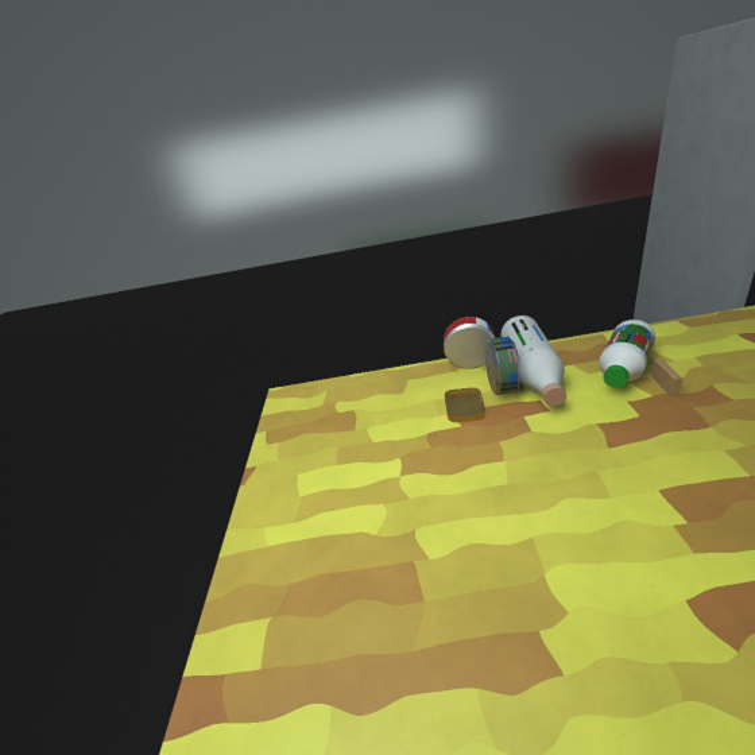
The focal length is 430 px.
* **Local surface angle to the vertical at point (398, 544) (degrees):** 90 degrees
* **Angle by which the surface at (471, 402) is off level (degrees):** 1 degree
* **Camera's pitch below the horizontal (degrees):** 31 degrees
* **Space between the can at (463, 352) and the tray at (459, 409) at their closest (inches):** 3 inches
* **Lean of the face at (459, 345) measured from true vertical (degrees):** 0 degrees
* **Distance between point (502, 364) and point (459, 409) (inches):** 4 inches
